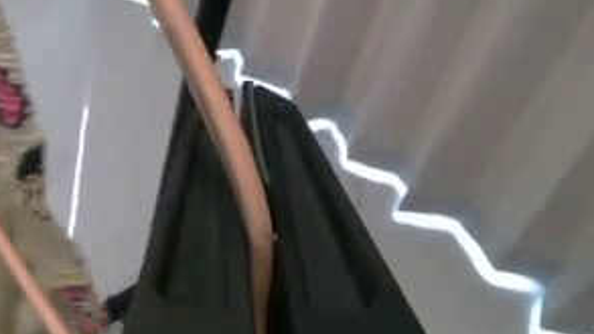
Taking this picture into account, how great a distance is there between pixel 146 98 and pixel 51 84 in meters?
0.25

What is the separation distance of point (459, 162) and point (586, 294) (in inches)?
13.81

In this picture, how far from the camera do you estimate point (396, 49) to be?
1.43 meters

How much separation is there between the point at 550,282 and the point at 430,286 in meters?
0.24

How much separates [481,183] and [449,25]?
35.9 centimetres

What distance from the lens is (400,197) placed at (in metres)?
1.65

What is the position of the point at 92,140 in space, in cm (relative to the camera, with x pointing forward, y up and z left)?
(153.1, 6.4, 49.6)

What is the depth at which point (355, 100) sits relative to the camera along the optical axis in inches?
62.30

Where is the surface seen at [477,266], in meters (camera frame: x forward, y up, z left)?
(1.569, -0.218, -0.395)

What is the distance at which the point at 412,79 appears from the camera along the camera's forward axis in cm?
144.1

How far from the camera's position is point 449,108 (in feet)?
4.66

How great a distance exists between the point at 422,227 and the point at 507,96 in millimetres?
419

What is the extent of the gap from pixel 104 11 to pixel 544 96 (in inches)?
48.17

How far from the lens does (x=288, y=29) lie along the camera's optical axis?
157.6 centimetres

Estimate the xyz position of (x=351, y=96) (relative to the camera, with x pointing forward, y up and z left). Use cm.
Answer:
(158.5, 17.2, -12.4)

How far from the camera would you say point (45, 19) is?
5.807 feet

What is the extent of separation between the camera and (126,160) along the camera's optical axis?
1.53m

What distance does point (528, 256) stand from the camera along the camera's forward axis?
1.49 m
